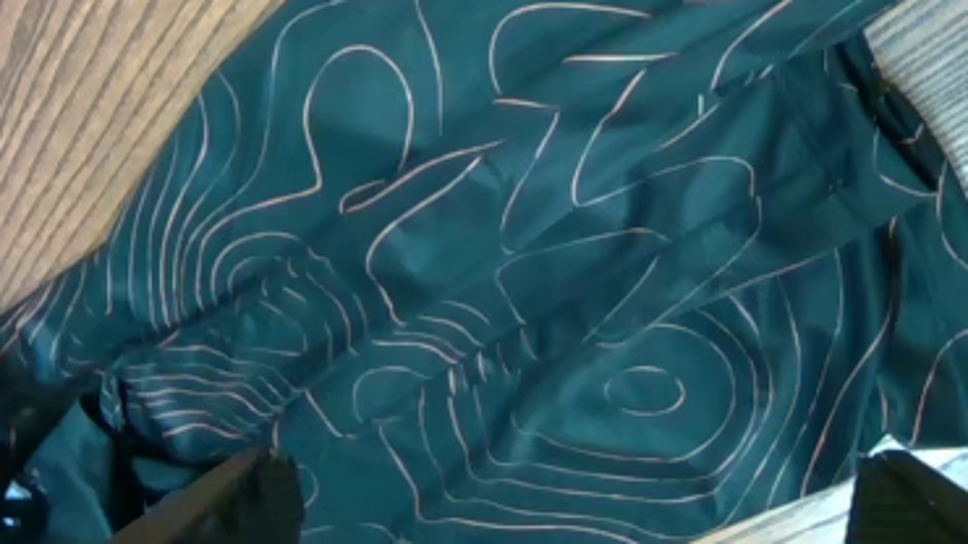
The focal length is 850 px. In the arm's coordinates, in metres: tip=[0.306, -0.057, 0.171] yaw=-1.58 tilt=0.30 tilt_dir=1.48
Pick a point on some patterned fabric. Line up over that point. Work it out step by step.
Patterned fabric: at (542, 255)
Spot straight below the gripper: (748, 86)
Error right in the image ≈ -0.064 m
Error up in the image ≈ -0.068 m
Image right, in the arm's axes = (cos(yaw), sin(yaw)) = (cos(-1.58), sin(-1.58)) = (-0.009, -1.000)
Image up, in the arm's axes = (-sin(yaw), cos(yaw)) = (1.000, -0.009)
Move = error right × image right + error up × image up = -0.064 × (-0.009, -1.000) + (-0.068) × (1.000, -0.009) = (-0.067, 0.065) m
Target = tip + move = (0.306, -0.057) + (-0.067, 0.065) = (0.239, 0.008) m
Distance to move = √((-0.067)² + 0.065²) = 0.093 m
Already lined up (within 0.02 m)? 0.093 ≥ 0.02, so no
